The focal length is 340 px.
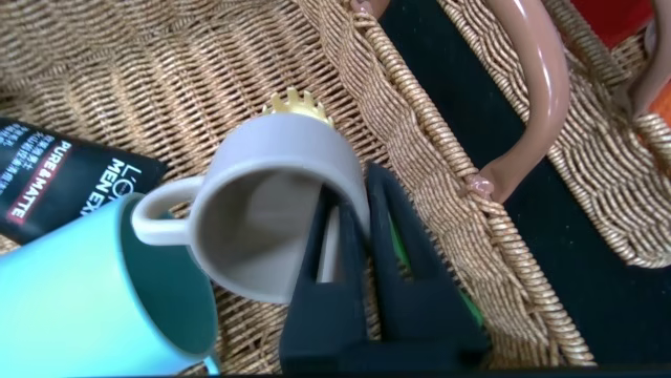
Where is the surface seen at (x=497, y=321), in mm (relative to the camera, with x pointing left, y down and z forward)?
(-86, 68, 171)

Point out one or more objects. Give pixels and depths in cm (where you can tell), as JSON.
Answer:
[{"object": "teal cup", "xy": [95, 299], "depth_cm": 11.4}, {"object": "black packet", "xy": [51, 179], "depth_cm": 17.8}, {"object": "grey mug", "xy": [262, 209]}]

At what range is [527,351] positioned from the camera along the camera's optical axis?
0.152m

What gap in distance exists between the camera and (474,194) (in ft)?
0.487

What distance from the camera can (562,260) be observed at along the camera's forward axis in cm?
21.0

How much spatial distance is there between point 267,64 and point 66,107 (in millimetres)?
131

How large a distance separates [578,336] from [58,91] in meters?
0.311

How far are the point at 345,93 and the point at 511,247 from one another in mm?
138

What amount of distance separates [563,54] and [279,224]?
11.5 cm

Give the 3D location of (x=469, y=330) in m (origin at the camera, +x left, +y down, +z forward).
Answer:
(-0.029, 0.029, 0.069)

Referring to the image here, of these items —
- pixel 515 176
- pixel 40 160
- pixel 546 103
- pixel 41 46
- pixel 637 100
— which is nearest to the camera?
pixel 546 103

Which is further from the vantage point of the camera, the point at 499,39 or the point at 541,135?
the point at 499,39

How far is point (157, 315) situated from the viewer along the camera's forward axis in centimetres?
13.2

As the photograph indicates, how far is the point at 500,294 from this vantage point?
0.160 metres

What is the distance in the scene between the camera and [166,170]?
207mm

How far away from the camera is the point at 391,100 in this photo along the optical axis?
0.570ft

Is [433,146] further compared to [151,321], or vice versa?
[433,146]

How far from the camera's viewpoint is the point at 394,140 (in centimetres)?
18.9
